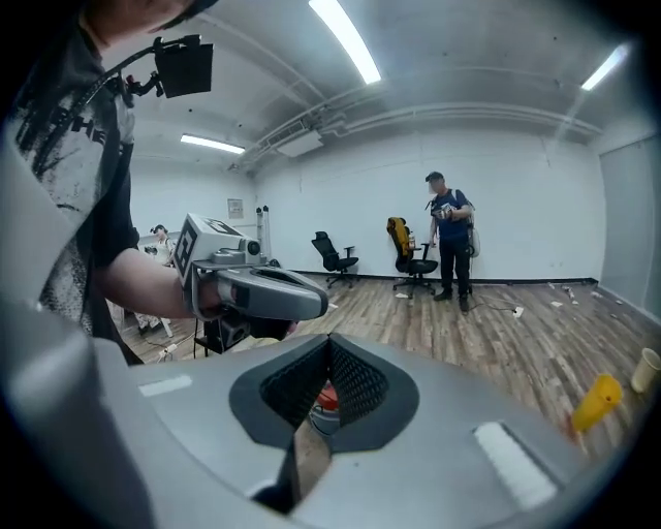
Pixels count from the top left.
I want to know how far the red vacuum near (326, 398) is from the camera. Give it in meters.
0.51
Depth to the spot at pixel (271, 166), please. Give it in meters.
3.85
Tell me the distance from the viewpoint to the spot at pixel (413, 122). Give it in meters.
2.07
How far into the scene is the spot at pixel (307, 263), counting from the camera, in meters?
3.89
